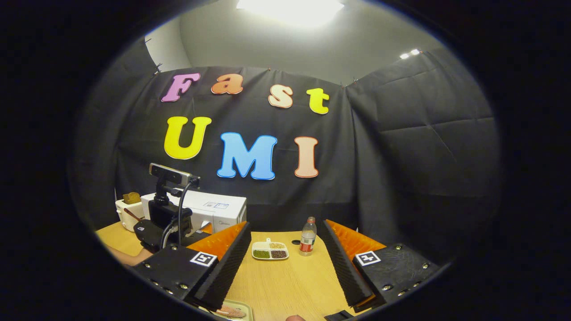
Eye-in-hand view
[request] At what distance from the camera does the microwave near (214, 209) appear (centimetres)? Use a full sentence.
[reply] The distance between the lens and the microwave near (214, 209) is 41.3 centimetres.
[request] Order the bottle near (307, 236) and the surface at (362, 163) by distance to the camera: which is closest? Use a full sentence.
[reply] Of the bottle near (307, 236) and the surface at (362, 163), nearest the camera position is the bottle near (307, 236).
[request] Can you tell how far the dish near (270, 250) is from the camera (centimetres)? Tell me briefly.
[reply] The depth of the dish near (270, 250) is 50.0 centimetres.
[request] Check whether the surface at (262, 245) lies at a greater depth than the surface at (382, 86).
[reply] no
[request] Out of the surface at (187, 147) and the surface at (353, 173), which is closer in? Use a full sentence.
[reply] When the surface at (187, 147) and the surface at (353, 173) are compared by distance to the camera, the closer is the surface at (187, 147).
